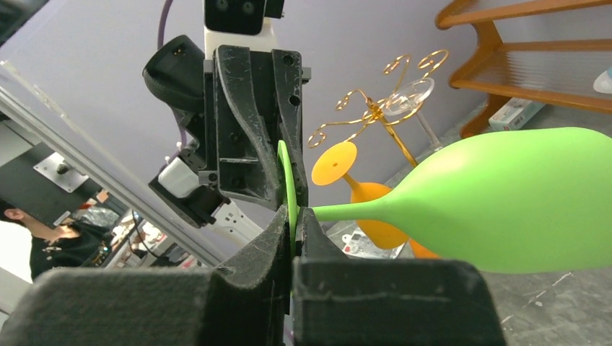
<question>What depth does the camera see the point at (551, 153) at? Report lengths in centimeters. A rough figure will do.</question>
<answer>Its depth is about 15 centimeters.</answer>
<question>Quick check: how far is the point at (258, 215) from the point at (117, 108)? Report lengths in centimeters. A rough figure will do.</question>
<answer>About 46 centimeters.</answer>
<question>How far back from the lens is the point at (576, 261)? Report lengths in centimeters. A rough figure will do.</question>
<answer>The depth is 13 centimeters.</answer>
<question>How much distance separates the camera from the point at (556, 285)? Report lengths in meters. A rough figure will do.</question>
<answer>I'd say 0.44 meters.</answer>
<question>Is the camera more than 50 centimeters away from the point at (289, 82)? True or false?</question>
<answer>False</answer>
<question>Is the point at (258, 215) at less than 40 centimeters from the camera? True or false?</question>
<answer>False</answer>
